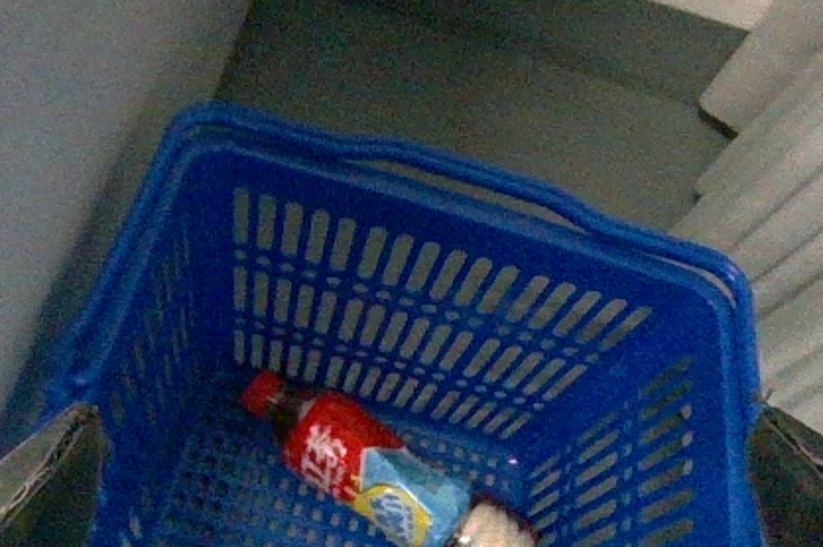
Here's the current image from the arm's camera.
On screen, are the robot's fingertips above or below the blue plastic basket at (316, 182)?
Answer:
below
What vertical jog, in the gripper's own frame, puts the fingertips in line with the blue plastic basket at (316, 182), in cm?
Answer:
down by 10.4
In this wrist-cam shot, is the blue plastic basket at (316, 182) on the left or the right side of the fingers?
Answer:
left
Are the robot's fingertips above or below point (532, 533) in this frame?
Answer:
above
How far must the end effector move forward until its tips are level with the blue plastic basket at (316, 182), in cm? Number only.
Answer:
30.6
